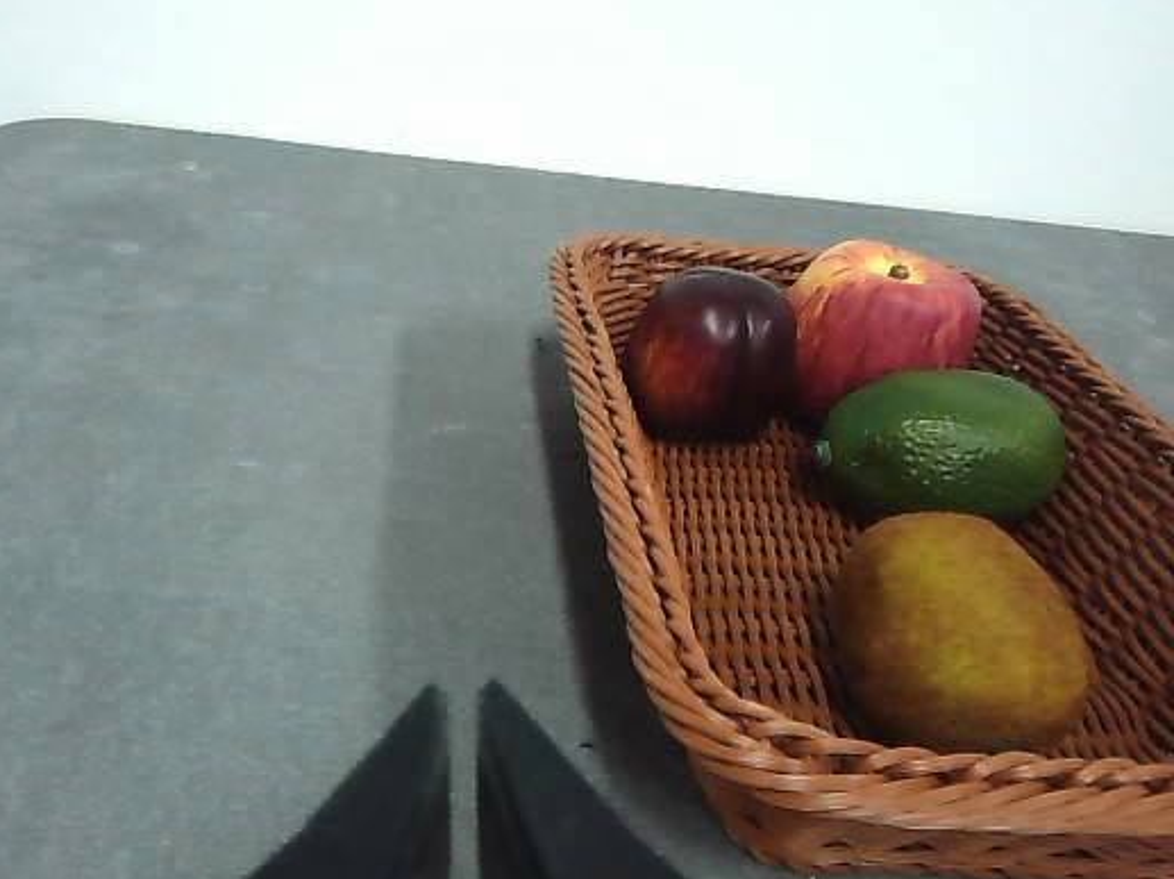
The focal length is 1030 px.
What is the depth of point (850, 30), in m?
0.675
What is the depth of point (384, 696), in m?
0.284
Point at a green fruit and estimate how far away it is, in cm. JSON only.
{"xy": [918, 441], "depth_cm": 33.6}
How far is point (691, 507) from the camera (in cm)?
36.1
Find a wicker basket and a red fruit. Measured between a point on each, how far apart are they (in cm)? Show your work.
Wicker basket: at (727, 539), depth ≈ 34.7 cm
Red fruit: at (711, 341), depth ≈ 37.0 cm
Difference across the image ≈ 6.9 cm
Depth difference = 37.0 − 34.7 = 2.3 cm
Distance = √(difference across the image² + depth difference²) = √(6.9² + 2.3²) = 7.3 cm
